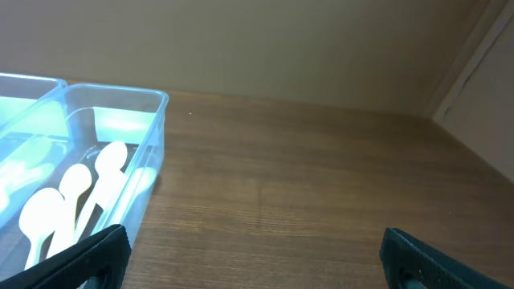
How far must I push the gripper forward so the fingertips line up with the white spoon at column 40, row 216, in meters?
0.142m.
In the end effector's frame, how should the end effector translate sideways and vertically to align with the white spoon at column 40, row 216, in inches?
Left: 8.9in, then down: 4.4in.
